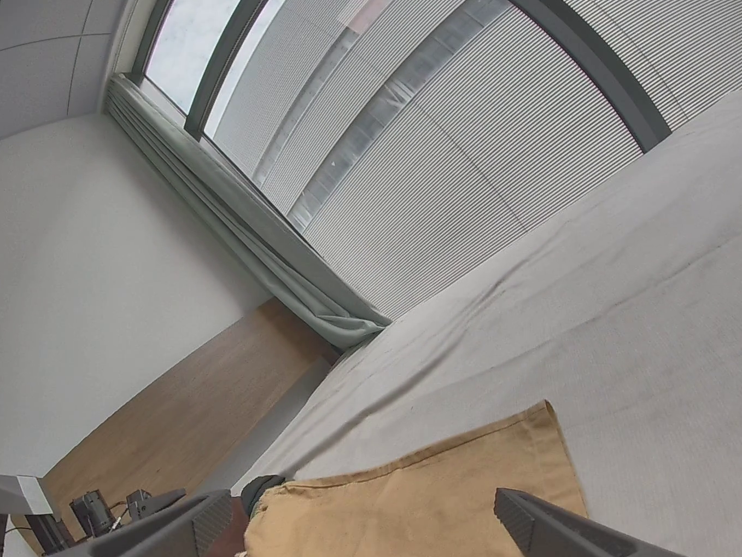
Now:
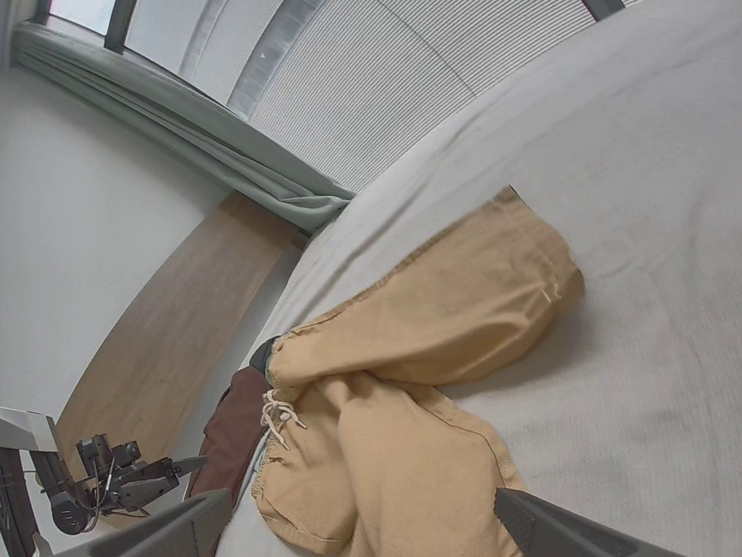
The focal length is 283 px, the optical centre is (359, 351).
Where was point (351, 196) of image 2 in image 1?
[386, 323]
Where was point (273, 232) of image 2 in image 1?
[305, 344]
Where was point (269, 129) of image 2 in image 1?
[318, 244]
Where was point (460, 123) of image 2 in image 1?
[501, 270]
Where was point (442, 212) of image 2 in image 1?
[465, 399]
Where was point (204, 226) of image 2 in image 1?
[239, 324]
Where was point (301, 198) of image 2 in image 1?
[337, 318]
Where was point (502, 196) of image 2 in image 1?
[534, 416]
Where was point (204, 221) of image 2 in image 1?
[241, 320]
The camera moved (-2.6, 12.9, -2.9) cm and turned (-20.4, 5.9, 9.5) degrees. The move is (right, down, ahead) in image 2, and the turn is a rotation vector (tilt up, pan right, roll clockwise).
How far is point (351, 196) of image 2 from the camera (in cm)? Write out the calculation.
Same point in image 1: (386, 323)
Lens distortion: too large to triangulate
Estimated depth: about 119.6 cm
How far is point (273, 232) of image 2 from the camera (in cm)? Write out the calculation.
Same point in image 1: (305, 344)
Lens distortion: too large to triangulate
Estimated depth: about 131.2 cm
